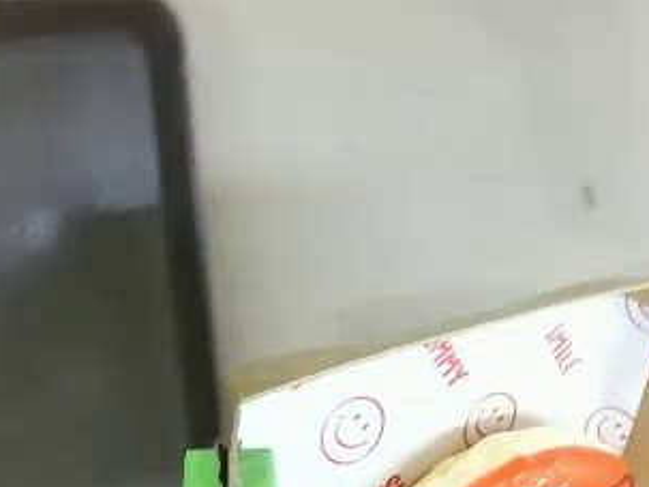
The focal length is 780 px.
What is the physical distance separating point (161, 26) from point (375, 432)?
11.22 inches

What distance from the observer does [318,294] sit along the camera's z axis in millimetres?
441

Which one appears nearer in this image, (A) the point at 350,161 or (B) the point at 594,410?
(B) the point at 594,410

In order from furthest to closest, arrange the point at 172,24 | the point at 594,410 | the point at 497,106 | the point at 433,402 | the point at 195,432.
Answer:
the point at 497,106
the point at 195,432
the point at 172,24
the point at 594,410
the point at 433,402

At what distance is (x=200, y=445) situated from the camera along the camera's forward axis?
422 mm

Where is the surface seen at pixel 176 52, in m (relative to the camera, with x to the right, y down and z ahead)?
(-0.074, -0.097, 0.380)

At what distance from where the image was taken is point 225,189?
420mm

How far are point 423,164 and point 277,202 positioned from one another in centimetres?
9.1

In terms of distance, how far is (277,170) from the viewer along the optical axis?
428mm

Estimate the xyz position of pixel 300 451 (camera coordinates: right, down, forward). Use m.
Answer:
(-0.004, 0.041, 0.151)

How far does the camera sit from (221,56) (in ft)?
1.354

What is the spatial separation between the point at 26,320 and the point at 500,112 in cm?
30.3

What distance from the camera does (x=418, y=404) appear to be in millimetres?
158

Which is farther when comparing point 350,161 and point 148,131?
point 350,161

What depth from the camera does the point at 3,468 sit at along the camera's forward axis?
15.40 inches

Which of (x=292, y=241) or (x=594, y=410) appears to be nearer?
(x=594, y=410)

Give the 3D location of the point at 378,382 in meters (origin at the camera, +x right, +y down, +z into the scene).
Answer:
(0.011, 0.028, 0.155)

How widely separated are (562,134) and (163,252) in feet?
0.858

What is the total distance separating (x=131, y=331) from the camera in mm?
406

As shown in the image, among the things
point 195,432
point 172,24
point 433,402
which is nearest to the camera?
point 433,402

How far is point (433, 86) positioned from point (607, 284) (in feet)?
0.597

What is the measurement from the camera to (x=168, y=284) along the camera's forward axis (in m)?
0.409

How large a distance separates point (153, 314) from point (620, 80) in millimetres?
339
